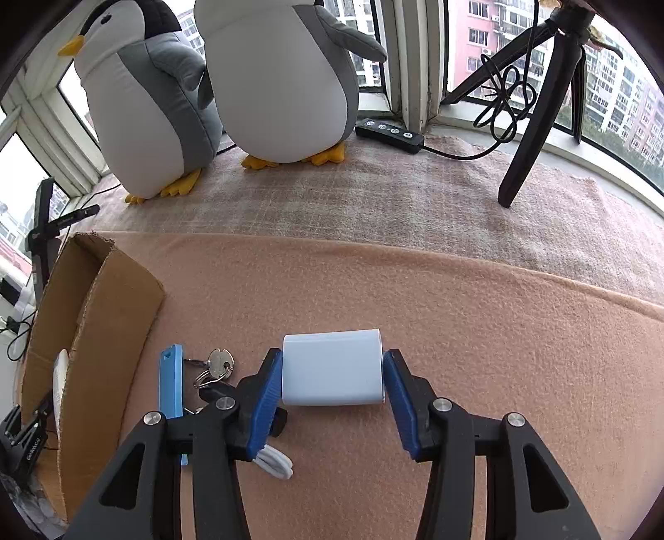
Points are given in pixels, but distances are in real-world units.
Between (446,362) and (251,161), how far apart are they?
0.784 ft

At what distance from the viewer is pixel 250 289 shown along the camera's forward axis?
163mm

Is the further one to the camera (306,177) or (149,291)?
(306,177)

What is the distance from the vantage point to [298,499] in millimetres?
102

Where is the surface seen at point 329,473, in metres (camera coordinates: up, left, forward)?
(-0.096, 0.002, 0.107)

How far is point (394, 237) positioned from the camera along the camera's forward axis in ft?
0.539

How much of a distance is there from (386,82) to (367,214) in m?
0.173

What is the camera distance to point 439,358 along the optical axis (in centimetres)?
12.5

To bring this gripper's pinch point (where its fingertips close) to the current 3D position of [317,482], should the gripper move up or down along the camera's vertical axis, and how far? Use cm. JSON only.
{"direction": "down", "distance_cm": 6.5}

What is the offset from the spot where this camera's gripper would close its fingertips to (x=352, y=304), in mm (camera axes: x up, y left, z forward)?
(27, -10, 18)

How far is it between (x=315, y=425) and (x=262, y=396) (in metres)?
0.055

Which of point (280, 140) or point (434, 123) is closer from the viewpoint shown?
point (280, 140)

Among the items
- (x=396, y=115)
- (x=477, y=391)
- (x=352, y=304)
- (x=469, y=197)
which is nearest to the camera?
(x=477, y=391)

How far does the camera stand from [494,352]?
4.68 inches

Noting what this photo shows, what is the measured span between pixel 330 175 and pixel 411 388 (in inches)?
7.03

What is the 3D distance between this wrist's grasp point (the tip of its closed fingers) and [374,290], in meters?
0.046

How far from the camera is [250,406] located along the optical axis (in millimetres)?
75

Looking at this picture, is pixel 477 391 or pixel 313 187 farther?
pixel 313 187

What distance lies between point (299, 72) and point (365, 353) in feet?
0.607

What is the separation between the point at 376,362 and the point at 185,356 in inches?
5.05

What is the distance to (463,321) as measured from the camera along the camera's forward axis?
130 mm

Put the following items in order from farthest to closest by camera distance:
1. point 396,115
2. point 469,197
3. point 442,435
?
point 396,115
point 469,197
point 442,435

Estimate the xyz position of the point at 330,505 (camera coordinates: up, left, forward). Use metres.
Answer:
(-0.115, 0.001, 0.098)

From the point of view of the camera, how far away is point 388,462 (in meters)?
0.106

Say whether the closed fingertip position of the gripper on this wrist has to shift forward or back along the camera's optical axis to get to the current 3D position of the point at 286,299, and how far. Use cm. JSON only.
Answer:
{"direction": "forward", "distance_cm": 2.7}

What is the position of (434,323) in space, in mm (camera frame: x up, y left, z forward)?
(-20, -56, 133)

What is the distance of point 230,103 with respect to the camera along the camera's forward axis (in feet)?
0.521
